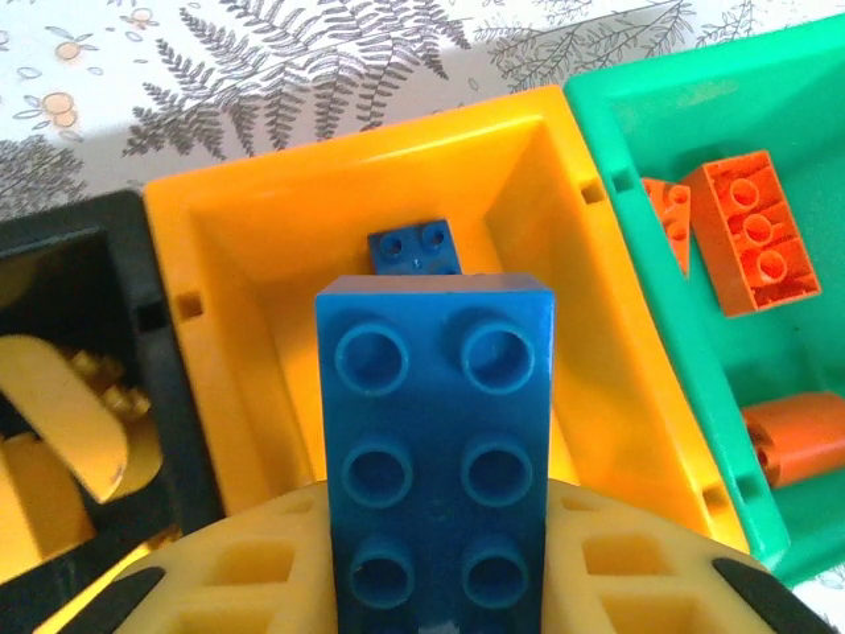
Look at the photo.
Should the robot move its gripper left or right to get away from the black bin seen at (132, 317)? right
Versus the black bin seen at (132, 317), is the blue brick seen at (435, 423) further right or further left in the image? right
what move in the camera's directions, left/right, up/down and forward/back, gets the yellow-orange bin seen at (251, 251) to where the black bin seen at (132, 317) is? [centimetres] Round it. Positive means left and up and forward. (1, -2, -4)
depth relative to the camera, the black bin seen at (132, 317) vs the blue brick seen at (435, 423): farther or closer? farther
